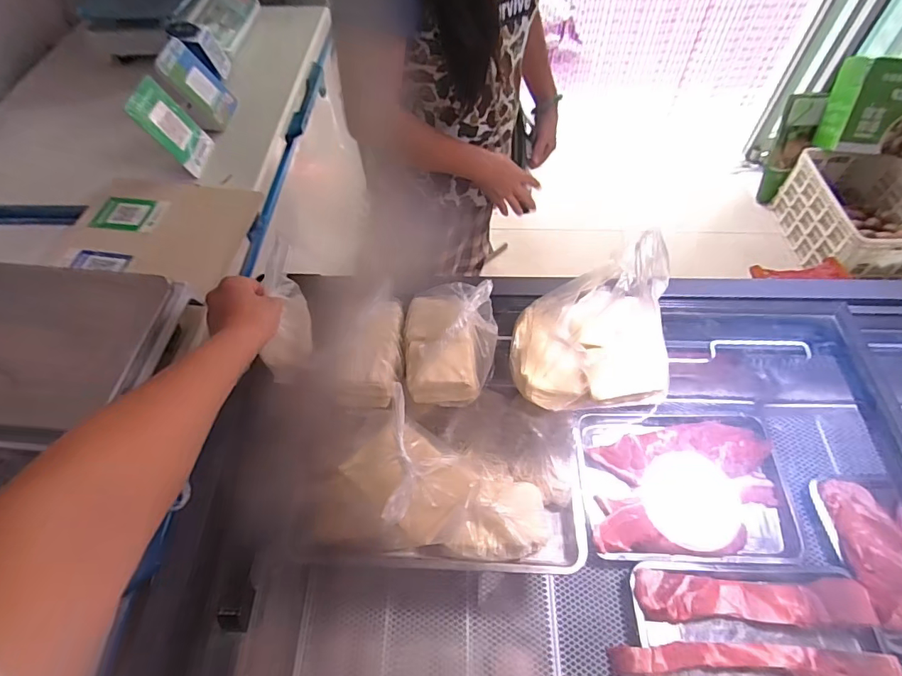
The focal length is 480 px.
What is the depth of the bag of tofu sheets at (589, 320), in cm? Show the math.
Endpoints: (649, 229), (649, 403)
True size ≈ 23.0 cm
Size in the image = 403 - 229 = 174 px
Distance from the camera = focal length × true size / size in the image = 480 × 23.0 / 174 = 63.4 cm
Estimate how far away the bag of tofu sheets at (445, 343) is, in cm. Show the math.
Endpoints: (451, 282), (451, 406)
True size ≈ 18.5 cm
Size in the image = 406 - 282 = 124 px
Distance from the camera = focal length × true size / size in the image = 480 × 18.5 / 124 = 71.6 cm
